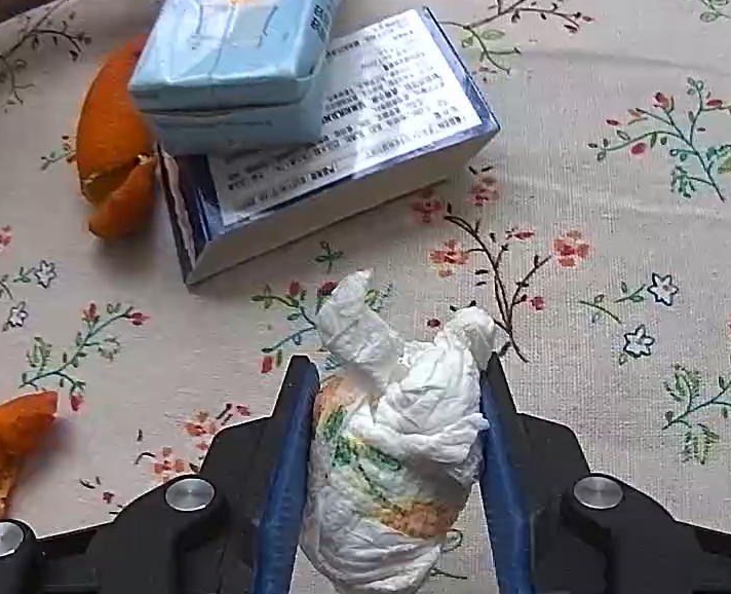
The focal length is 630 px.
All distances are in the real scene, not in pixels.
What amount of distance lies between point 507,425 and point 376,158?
3.97 inches

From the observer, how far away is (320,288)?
187mm

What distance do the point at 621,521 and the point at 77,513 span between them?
16.3 cm

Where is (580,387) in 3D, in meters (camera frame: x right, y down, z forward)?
(0.058, 0.026, 0.165)

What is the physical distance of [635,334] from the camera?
0.17m

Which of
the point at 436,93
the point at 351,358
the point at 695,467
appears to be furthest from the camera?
the point at 436,93

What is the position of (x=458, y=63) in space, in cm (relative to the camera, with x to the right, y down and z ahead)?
(2.8, -7.1, 18.4)

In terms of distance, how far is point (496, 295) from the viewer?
0.18 m

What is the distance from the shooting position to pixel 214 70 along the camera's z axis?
156 millimetres

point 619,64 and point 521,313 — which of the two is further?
point 619,64

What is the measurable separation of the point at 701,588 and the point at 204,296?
0.16m

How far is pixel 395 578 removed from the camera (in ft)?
0.33

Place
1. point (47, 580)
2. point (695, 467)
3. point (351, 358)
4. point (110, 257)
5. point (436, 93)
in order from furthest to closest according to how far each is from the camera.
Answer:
point (110, 257) > point (436, 93) > point (695, 467) > point (351, 358) > point (47, 580)

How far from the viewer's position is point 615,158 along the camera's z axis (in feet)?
0.60

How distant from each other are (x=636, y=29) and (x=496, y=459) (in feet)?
0.59

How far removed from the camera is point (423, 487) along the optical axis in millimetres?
99

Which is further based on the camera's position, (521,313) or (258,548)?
(521,313)

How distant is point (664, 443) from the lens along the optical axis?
0.16 metres

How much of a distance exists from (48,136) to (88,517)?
14.6 centimetres

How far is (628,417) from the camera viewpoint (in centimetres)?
16.0

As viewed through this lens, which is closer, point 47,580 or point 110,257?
point 47,580

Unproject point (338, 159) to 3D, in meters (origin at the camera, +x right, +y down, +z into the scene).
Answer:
(-0.008, -0.039, 0.178)

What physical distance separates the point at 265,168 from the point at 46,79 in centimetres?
13.2
